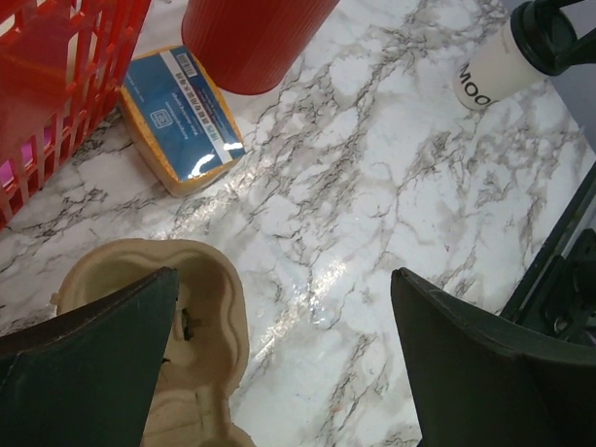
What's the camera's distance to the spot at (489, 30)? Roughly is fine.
around 58 cm

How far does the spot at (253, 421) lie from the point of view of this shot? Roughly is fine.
around 30 cm

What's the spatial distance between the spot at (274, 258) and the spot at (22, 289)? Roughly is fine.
around 19 cm

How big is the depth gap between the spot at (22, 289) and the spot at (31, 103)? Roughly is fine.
around 10 cm

